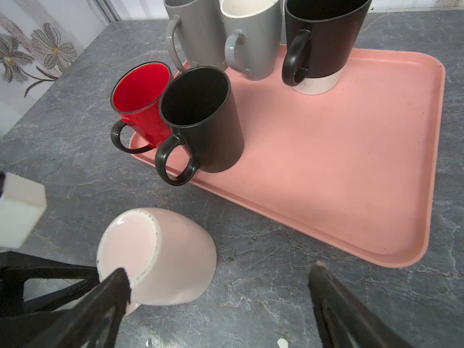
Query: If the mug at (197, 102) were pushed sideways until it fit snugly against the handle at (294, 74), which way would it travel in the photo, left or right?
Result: right
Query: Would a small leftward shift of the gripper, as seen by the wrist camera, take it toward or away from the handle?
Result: away from
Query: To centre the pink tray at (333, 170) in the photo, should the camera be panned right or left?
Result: right
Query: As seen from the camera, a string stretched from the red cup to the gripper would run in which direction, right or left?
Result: right
